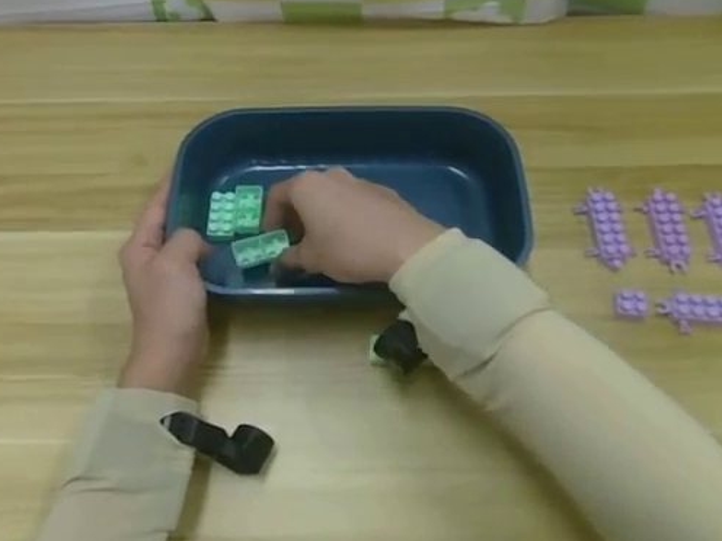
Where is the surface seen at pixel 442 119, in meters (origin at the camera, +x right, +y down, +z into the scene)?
(0.059, -0.121, 0.501)

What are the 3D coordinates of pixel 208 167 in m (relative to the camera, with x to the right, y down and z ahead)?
(-0.112, -0.084, 0.507)

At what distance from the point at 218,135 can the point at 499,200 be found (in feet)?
0.69

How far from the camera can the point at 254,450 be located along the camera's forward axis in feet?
1.47

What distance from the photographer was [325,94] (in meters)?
0.59

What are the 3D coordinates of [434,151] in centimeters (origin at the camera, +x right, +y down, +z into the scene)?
(5.5, -9.9, 52.1)

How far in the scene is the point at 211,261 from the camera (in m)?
0.51

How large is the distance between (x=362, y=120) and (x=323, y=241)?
5.10 inches

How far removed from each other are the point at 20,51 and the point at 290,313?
38.0 cm

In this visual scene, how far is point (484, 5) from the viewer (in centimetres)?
60.8

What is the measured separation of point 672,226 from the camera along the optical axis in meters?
0.53

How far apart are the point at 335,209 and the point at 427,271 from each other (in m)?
0.07

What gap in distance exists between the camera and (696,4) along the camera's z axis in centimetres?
63.8

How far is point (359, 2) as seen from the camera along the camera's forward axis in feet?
1.95

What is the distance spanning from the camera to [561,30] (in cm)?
63.5

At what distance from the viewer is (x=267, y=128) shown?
1.661ft
